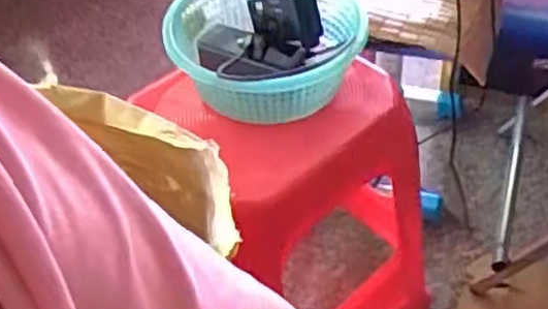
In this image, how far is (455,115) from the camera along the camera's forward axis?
5.136ft

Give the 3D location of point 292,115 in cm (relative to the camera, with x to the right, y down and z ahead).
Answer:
(2.2, -4.7, 89.6)

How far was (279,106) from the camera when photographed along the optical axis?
0.884m

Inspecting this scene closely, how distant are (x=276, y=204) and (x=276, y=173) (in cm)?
3.7

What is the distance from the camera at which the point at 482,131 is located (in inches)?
60.59

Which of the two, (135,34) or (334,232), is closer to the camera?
(334,232)

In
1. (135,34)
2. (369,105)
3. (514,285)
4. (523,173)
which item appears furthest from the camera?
(135,34)

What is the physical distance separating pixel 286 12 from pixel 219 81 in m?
0.152

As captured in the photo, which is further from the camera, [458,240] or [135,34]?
[135,34]

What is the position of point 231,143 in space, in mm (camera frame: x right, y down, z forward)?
(-51, -14, 913)

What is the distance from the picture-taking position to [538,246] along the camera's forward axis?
1.139 metres

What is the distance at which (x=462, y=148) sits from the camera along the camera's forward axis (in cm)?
152.1

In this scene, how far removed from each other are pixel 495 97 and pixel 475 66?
1.331ft

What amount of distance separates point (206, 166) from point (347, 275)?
0.713m

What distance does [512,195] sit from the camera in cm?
146.0

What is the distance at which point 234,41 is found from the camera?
92.6 centimetres

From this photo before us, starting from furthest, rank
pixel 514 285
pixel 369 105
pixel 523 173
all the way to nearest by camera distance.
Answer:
pixel 523 173 → pixel 514 285 → pixel 369 105

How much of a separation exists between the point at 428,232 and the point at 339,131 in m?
0.541

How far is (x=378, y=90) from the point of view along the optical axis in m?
0.941

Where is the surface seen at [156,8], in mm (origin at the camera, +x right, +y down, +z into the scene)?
(-341, -423, 2180)

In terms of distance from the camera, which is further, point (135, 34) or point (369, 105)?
point (135, 34)

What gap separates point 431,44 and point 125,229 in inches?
36.25

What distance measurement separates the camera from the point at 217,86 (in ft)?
2.754
